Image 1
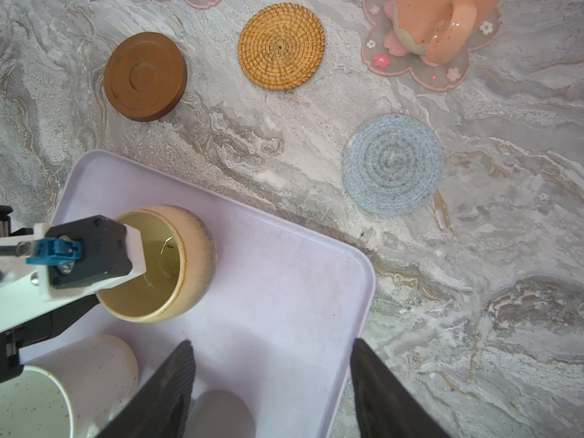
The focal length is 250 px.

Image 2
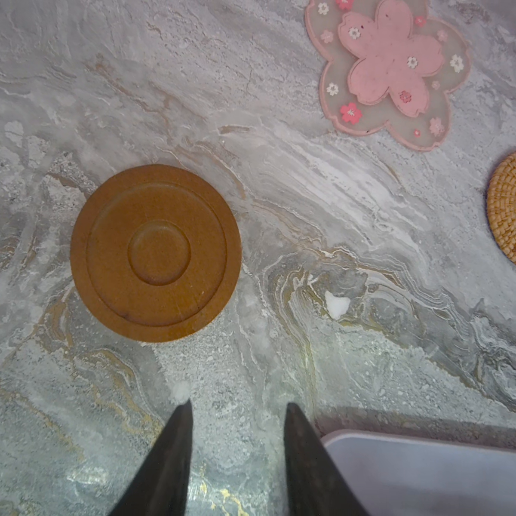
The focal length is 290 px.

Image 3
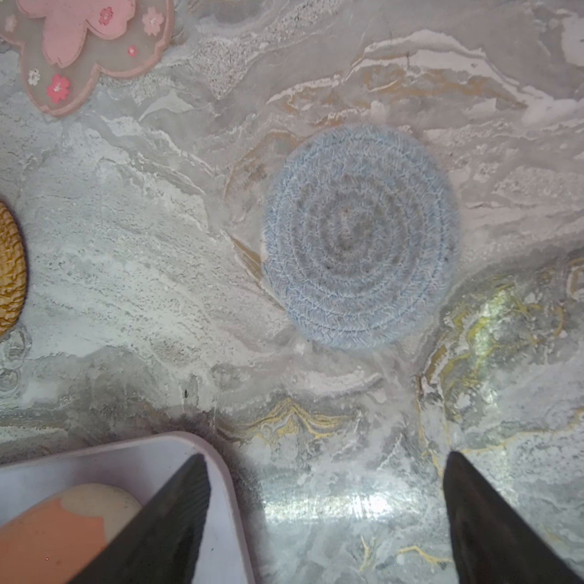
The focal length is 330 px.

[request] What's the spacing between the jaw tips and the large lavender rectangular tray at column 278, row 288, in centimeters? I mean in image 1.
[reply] 18.2
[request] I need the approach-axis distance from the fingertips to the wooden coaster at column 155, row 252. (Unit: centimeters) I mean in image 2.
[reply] 11.2
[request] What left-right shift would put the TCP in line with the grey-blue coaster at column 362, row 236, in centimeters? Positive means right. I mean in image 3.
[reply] 2.0
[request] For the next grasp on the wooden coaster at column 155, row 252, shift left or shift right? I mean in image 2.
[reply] left
